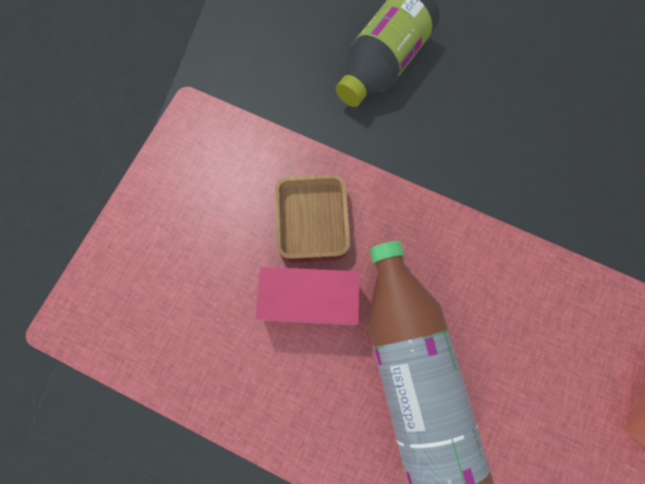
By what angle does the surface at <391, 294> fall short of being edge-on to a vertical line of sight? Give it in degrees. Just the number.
54
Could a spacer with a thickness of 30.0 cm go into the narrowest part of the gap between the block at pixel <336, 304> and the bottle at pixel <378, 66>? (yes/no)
No.
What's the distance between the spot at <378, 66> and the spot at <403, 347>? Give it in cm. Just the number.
27.1
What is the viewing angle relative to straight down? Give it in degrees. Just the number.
14
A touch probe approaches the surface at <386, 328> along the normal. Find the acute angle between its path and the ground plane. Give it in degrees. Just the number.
48
